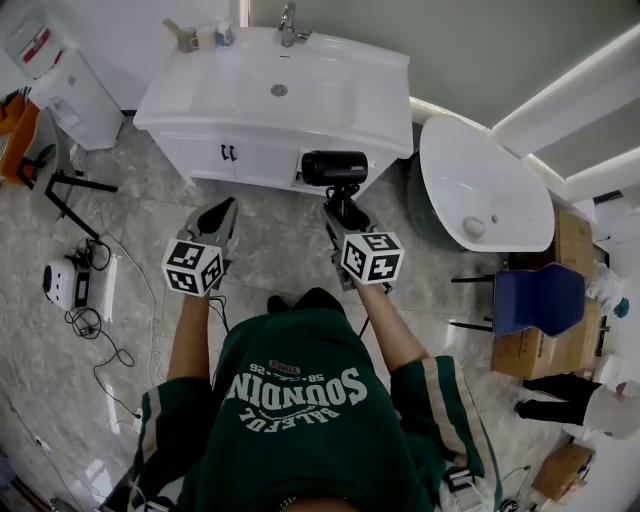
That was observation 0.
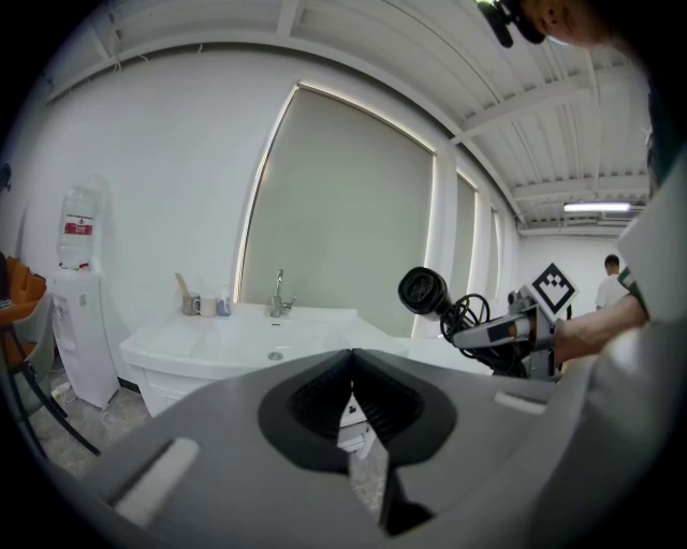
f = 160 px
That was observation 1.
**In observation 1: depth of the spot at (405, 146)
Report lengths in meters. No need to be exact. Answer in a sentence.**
I'd estimate 1.3 m.

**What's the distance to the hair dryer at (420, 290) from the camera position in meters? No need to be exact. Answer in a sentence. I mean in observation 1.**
Its depth is about 0.2 m.

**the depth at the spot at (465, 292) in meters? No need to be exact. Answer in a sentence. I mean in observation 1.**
The depth is 1.9 m.

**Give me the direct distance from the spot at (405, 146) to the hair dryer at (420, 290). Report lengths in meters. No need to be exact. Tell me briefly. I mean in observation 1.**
Estimated: 1.7 m.

